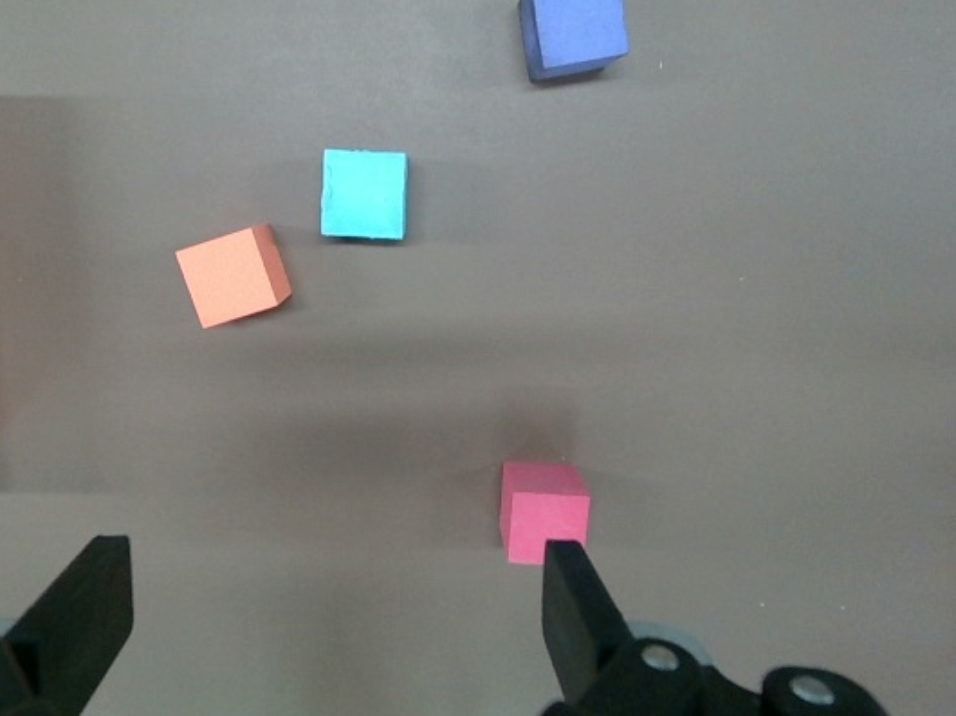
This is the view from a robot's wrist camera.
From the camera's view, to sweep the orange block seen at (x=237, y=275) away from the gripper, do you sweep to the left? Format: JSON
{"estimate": "yes"}
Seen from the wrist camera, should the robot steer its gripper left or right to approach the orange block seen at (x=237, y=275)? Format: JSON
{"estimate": "left"}
